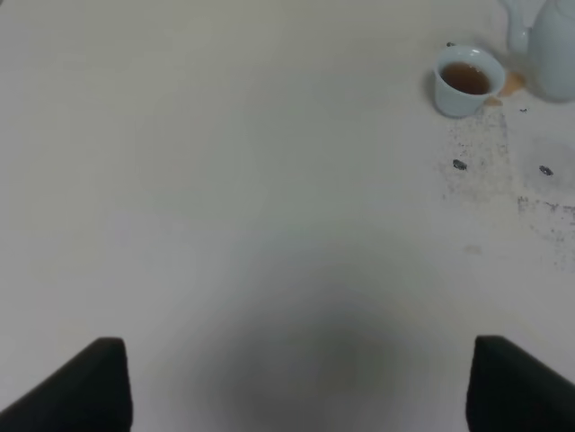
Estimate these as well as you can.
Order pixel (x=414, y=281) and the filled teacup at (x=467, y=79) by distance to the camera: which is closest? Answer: pixel (x=414, y=281)
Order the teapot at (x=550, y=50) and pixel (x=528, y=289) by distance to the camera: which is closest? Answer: pixel (x=528, y=289)
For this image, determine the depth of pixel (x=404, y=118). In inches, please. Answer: 18.8 in
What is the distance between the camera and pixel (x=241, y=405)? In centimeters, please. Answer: 33.5 cm
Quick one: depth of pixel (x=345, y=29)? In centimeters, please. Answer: 53.4 cm
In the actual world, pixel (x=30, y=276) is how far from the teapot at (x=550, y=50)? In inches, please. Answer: 17.4 in
